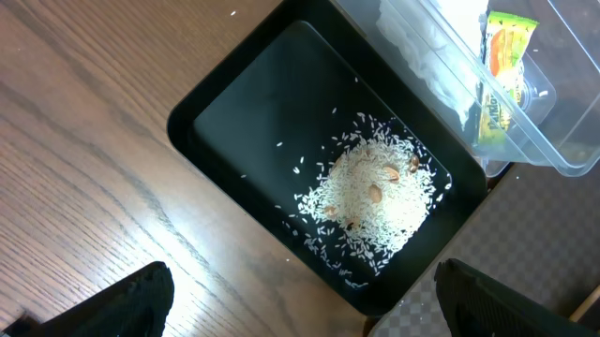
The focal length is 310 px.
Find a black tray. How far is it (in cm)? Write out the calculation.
Position in the image: (305, 69)
Endpoints: (230, 54), (442, 247)
Span in the image = sqrt((442 - 230)^2 + (247 - 54)^2) = 287 px
Physical span: about 28.3 cm
Distance from the camera = focal length * physical span / span in the image = 310 * 28.3 / 287 = 30.6 cm
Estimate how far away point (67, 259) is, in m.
0.274
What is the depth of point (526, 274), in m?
0.365
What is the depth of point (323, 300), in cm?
31.9
